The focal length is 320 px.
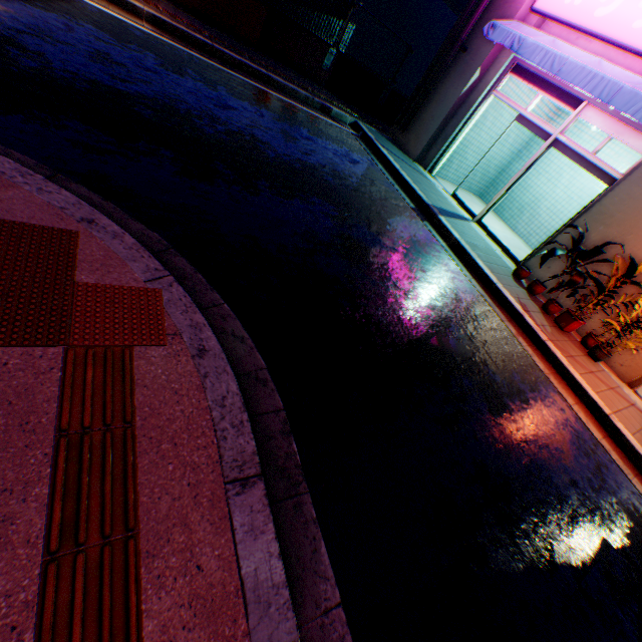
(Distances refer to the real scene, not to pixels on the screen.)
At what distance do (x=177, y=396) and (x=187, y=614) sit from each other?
100 centimetres

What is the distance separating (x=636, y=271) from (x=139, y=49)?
9536 millimetres

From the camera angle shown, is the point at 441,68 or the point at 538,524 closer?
the point at 538,524

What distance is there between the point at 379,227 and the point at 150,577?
553 cm

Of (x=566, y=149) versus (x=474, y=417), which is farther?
(x=566, y=149)

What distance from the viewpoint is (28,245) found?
6.72 ft

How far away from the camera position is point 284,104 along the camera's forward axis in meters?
7.91

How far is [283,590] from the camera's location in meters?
1.56

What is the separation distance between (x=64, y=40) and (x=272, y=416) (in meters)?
6.05

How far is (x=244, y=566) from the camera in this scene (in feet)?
5.06

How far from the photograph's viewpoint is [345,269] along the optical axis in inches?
167

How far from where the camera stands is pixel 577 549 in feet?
9.90

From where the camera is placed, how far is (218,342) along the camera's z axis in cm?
228

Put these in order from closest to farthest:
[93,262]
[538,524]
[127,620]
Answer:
1. [127,620]
2. [93,262]
3. [538,524]

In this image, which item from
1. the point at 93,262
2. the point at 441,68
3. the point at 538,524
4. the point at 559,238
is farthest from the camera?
the point at 441,68

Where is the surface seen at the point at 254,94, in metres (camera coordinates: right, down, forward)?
(-1.50, -5.09, 7.22)

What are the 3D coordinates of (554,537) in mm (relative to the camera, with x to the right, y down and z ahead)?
(2160, 2002, 2973)

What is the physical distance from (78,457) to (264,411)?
110 cm

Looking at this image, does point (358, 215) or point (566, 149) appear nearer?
point (358, 215)

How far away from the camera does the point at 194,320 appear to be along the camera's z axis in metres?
2.30

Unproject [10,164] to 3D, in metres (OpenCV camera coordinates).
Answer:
(-2.32, -1.17, 2.40)

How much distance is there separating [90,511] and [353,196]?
5984 millimetres

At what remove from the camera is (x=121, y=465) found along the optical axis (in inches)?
61.4
